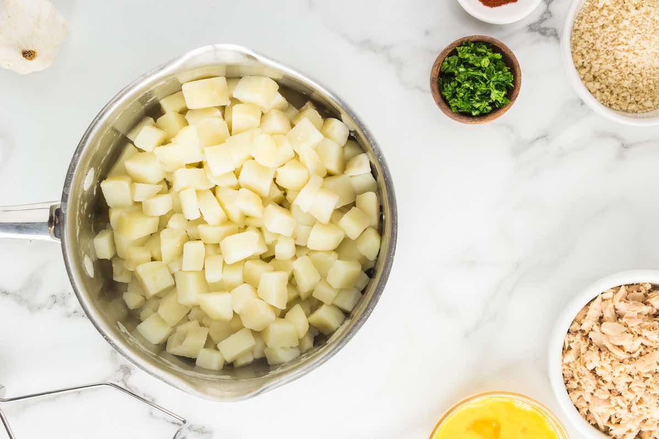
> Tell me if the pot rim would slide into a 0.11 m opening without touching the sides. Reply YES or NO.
NO
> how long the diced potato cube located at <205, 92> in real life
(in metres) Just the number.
0.027
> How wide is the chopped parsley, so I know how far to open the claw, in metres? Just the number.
0.047
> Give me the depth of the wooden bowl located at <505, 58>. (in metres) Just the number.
0.549
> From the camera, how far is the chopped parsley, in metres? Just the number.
0.541
